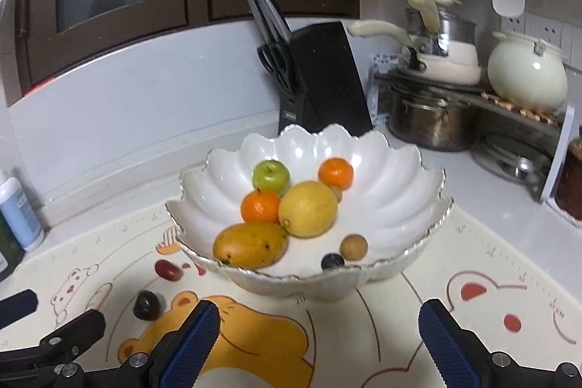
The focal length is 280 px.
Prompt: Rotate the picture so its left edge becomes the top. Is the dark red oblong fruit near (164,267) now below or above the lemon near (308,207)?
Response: above

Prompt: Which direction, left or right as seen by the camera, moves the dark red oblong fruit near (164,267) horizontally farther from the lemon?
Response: left

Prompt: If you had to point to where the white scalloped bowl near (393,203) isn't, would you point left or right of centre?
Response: left

